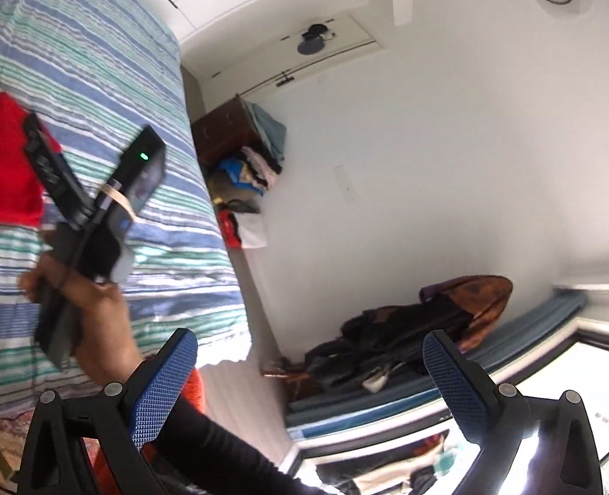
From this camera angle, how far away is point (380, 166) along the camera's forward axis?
78.88 inches

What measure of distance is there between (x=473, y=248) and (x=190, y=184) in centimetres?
193.4

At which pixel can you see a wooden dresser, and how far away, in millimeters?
(224, 133), 1951 millimeters

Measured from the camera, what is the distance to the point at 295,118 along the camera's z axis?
2.21m

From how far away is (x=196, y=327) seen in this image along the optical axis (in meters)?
0.68

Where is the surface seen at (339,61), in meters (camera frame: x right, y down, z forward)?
(0.326, -1.795, 2.132)

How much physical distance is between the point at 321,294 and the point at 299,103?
1.70 m

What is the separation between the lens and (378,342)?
1.79 metres

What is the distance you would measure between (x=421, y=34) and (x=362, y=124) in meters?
1.30

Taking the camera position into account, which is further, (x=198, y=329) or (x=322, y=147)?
(x=322, y=147)

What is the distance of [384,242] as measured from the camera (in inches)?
78.33

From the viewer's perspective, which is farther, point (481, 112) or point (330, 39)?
point (330, 39)

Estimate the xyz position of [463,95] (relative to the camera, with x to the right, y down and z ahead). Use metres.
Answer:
(1.373, -1.331, 1.767)

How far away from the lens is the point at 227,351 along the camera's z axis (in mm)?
769

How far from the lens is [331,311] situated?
210.6 cm

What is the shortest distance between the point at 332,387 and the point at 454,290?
1.21 m

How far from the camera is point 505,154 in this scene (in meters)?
1.67

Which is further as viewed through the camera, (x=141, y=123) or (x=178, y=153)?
(x=178, y=153)
